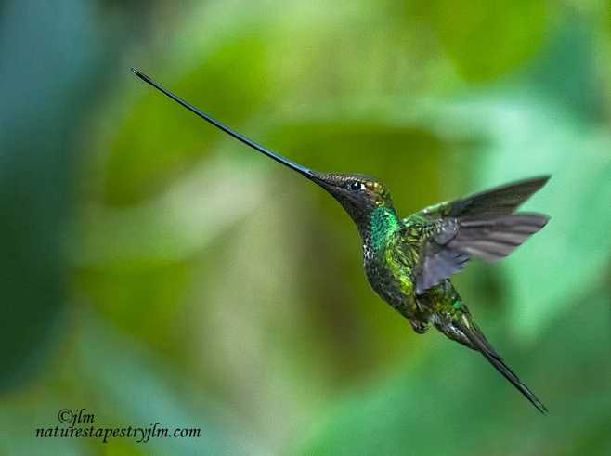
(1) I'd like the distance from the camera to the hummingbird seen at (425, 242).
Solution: about 619 mm
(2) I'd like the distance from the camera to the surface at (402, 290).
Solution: about 599 mm
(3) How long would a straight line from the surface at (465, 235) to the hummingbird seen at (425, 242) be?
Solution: about 25 mm
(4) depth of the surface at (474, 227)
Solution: about 596 mm
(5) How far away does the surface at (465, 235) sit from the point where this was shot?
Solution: about 599 mm
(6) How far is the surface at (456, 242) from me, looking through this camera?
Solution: about 597 mm
